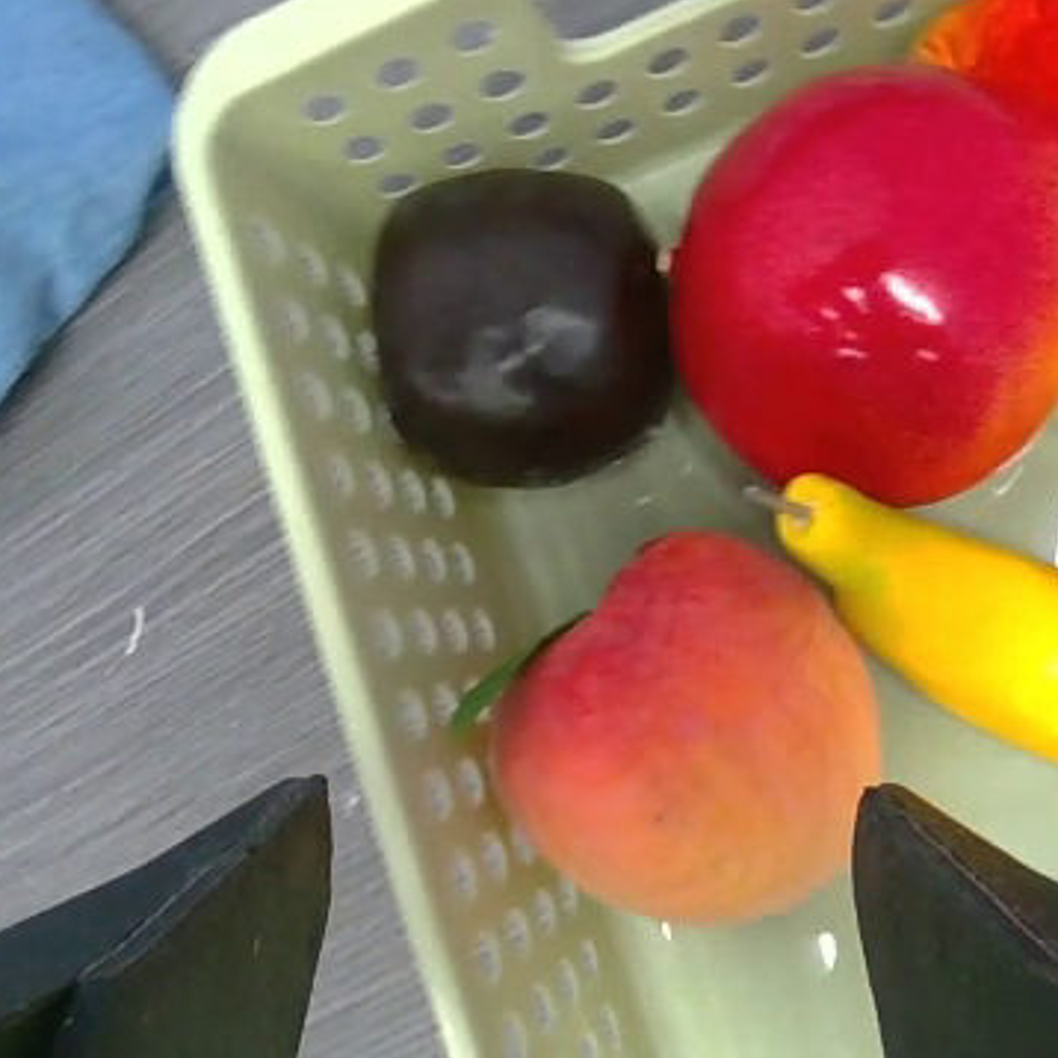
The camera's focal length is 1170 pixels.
Tell me how far into the scene the dark eggplant at pixel (518,288) sits, measured from the camera.
a: 0.145m
b: 0.207m
b
How broad is the dark eggplant at pixel (518,288)?
a: 0.052m
b: 0.093m
a
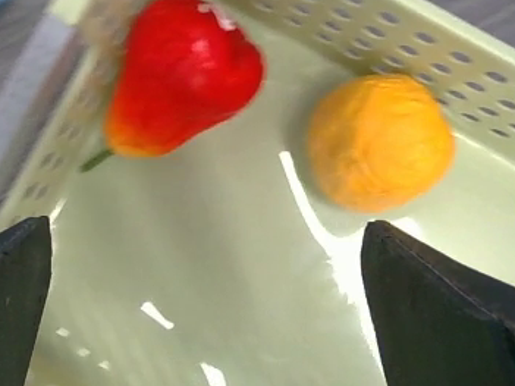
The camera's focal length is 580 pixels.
Tell me how far into the scene the orange fruit sits, measured from the camera.
a: 0.393m
b: 0.217m
b
How broad is the orange fruit?
a: 0.058m
b: 0.117m
a
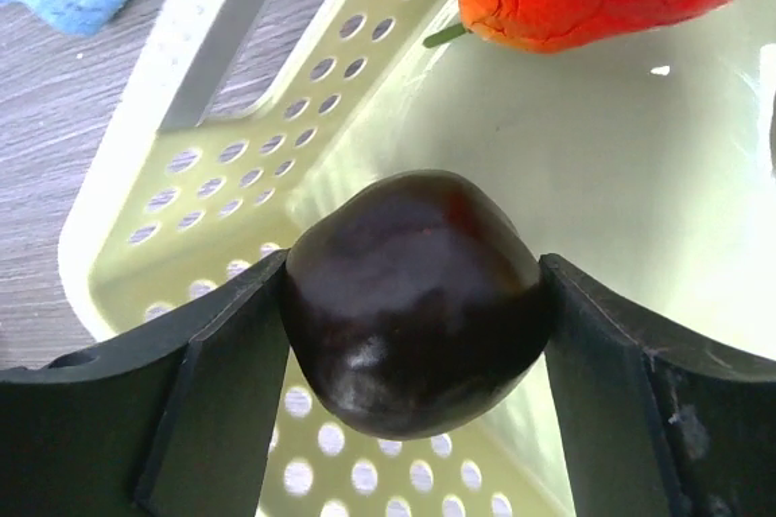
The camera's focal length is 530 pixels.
Tell me how far into the scene the dark purple eggplant sits, measured from the camera.
a: 0.352m
b: 0.161m
c: 0.238m
d: 0.109m
d
How broad is the dark purple eggplant?
a: 0.090m
b: 0.037m
c: 0.058m
c
